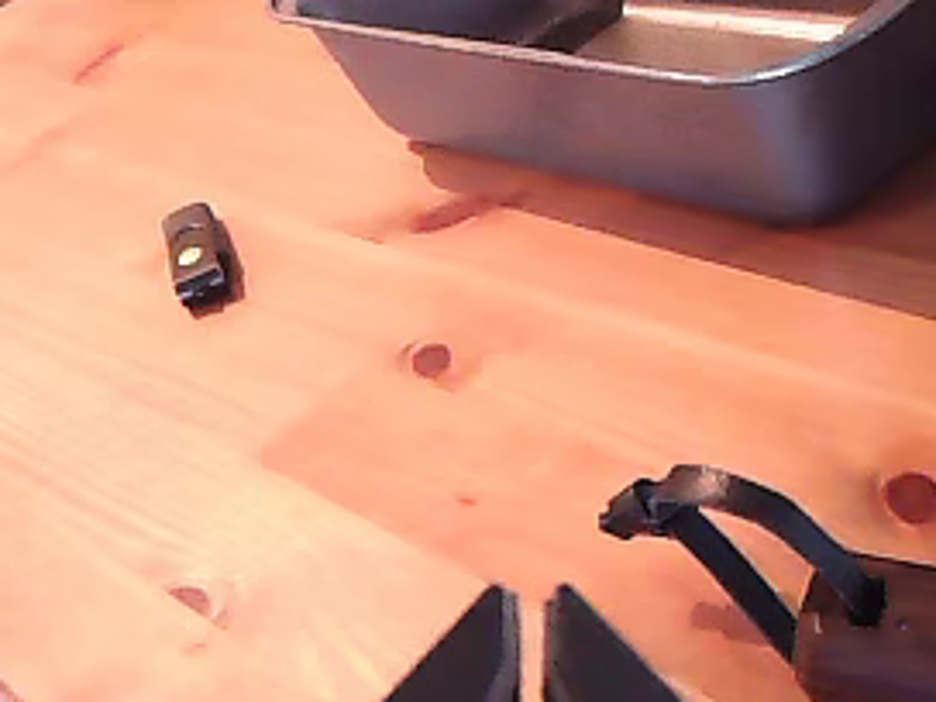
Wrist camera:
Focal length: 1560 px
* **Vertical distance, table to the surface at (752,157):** 3.2 cm
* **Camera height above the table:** 24.2 cm
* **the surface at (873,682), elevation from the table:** 2.3 cm
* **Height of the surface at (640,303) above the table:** 0.0 cm
